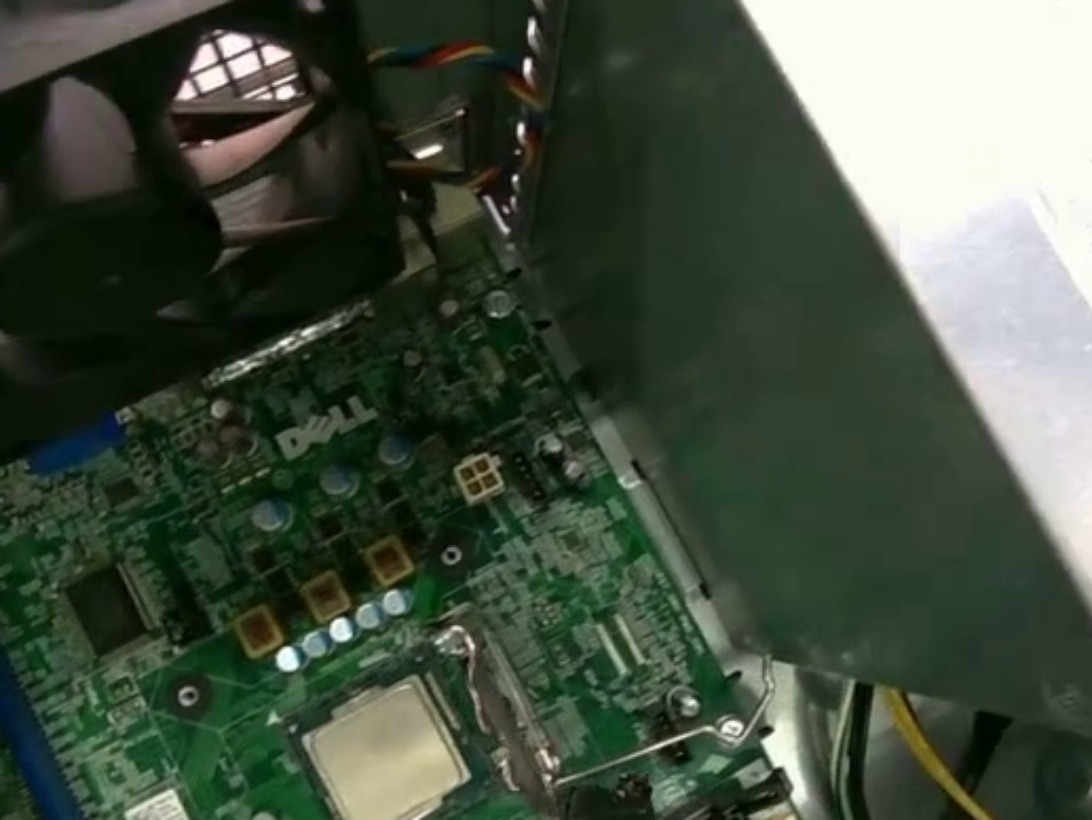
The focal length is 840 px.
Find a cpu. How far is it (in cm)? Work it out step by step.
Pixel: (387, 757)
Endpoints: (325, 788), (449, 729)
Size in pixels = √((449 − 325)² + (788 − 729)²) = 137 px
Physical size ≈ 3.4 cm
Distance from the camera = focal length × physical size ÷ size in pixels = 840 × 3.4 ÷ 137 = 20.8 cm
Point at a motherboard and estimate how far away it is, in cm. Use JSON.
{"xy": [205, 575], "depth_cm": 21.7}
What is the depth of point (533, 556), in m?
0.227
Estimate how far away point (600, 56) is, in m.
0.136
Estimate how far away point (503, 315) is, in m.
0.234
